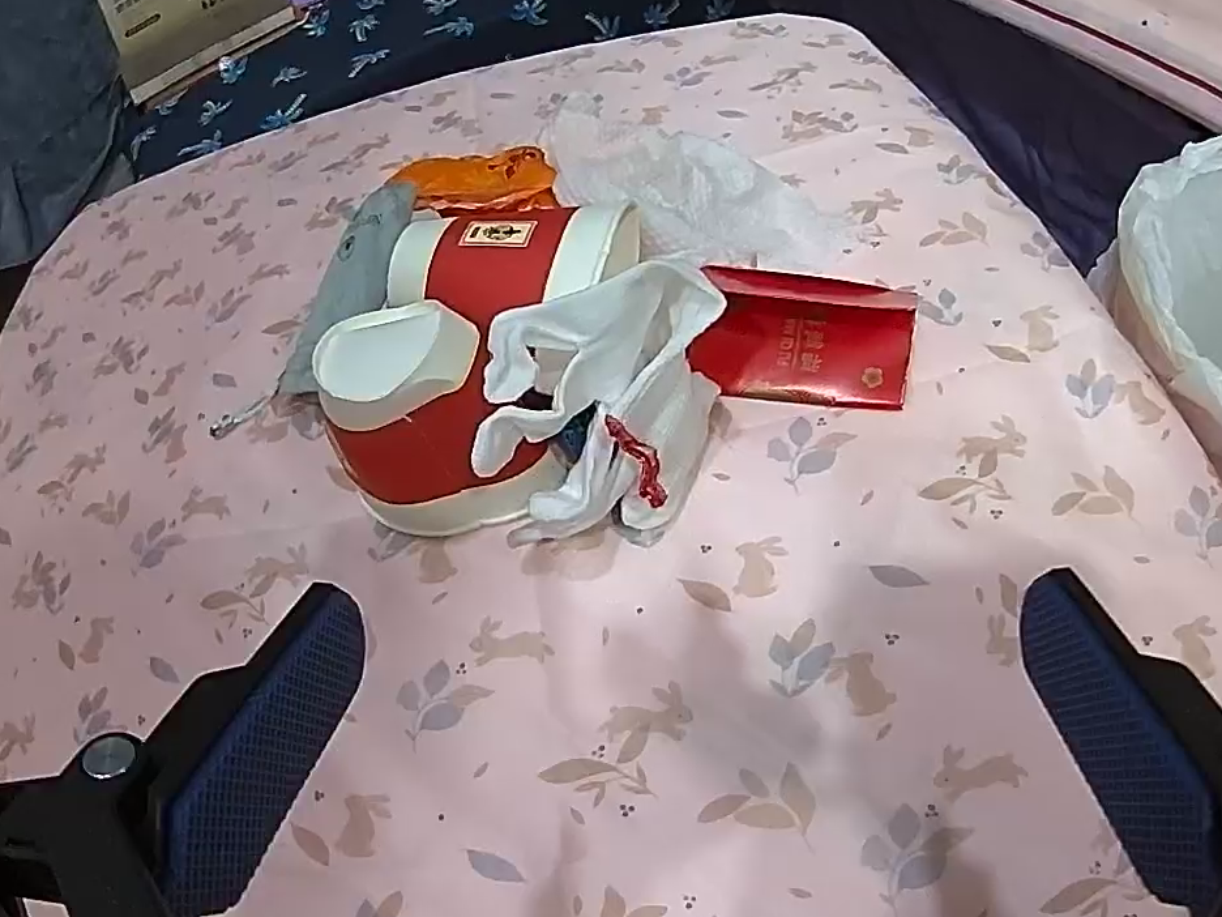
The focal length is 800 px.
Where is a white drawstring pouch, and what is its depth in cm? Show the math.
Location: (628, 331)
Edges: (585, 529), (606, 281)
Size in pixels = sqrt((606 - 585)^2 + (529 - 281)^2) = 249 px
Actual size ≈ 8.1 cm
Depth = focal length * actual size / size in pixels = 800 * 8.1 / 249 = 26.0 cm
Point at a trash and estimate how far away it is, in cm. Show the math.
Location: (708, 201)
Edges: (546, 148), (840, 255)
Size in pixels = sqrt((840 - 546)^2 + (255 - 148)^2) = 313 px
Actual size ≈ 14.9 cm
Depth = focal length * actual size / size in pixels = 800 * 14.9 / 313 = 38.1 cm
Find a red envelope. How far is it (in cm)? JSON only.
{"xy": [787, 337], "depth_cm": 32.7}
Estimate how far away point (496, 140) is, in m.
0.489
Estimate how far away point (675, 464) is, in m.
0.288
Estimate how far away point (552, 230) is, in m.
0.292
